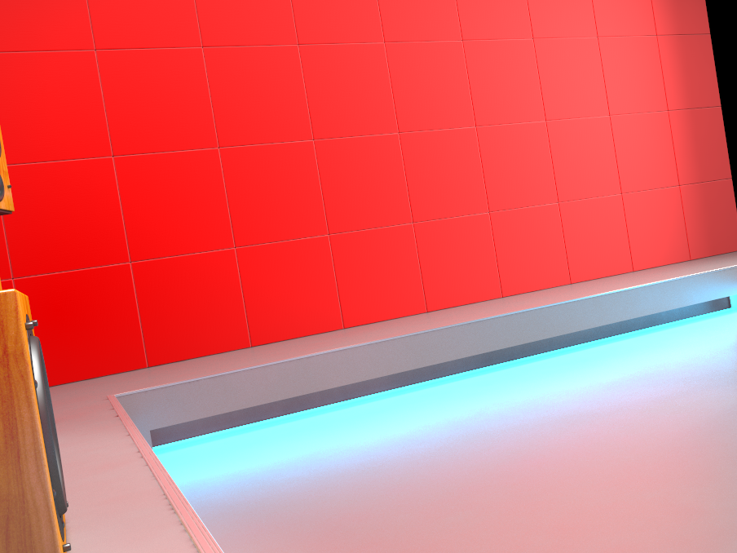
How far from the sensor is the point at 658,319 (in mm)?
3862

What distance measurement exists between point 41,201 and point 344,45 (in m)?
1.73

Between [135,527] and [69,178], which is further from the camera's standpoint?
[69,178]

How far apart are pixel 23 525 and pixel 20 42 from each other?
118 inches

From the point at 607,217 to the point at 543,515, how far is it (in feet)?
11.0

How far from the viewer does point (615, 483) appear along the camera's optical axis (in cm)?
162

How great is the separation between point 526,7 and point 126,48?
2351 mm

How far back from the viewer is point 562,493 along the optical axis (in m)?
1.61

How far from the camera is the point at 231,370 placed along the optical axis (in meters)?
2.74

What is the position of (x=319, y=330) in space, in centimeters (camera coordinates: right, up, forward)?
(-25, -28, 374)

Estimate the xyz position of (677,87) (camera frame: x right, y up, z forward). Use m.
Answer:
(2.05, 1.26, 4.80)

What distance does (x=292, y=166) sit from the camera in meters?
3.72

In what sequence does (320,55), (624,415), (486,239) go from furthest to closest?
(486,239) → (320,55) → (624,415)

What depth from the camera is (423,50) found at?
4.05m

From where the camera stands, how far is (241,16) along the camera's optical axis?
365cm

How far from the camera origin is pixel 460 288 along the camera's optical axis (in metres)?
4.08

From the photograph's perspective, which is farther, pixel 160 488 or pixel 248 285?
pixel 248 285

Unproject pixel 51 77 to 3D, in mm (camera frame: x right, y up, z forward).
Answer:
(-1437, 904, 3282)

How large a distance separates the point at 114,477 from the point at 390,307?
2610mm

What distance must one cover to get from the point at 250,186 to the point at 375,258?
2.51 feet

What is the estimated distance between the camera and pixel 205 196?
3533 mm

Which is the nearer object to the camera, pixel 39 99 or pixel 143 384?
pixel 143 384

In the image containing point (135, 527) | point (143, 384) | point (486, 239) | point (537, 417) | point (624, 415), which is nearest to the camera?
point (135, 527)
